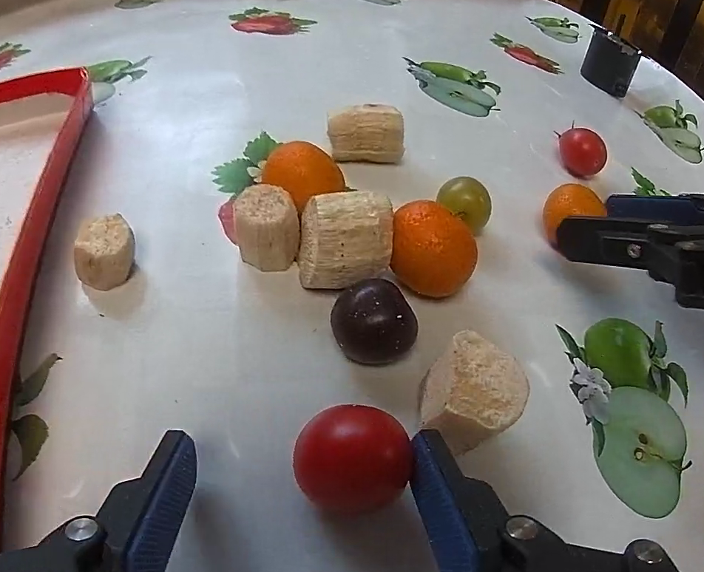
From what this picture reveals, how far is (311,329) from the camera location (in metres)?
0.158

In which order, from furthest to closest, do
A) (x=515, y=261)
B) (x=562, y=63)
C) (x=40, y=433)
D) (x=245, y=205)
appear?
(x=562, y=63)
(x=515, y=261)
(x=245, y=205)
(x=40, y=433)

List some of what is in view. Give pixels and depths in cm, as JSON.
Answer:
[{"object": "pale chunk", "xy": [475, 392], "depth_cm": 12.0}, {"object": "red tomato", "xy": [351, 456], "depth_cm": 10.2}]

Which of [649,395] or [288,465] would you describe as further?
[649,395]

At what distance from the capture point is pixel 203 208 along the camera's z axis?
0.189 meters

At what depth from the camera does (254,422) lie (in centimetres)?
13.3

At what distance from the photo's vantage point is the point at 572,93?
368mm

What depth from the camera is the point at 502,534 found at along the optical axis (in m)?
0.072

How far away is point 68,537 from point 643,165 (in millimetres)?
403

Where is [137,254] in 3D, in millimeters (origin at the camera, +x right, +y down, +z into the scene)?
(-85, -14, 167)

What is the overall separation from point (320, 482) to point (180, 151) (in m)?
0.181

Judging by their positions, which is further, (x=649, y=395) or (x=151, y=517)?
(x=649, y=395)

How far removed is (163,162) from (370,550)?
0.192 m

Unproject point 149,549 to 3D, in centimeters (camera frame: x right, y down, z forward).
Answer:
(-3.8, 5.1, 7.1)

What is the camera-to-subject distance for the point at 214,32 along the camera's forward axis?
330 mm

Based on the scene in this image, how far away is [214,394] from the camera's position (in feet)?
0.449

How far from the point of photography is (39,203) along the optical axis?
0.146 meters

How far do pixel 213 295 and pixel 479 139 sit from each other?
19.3 centimetres
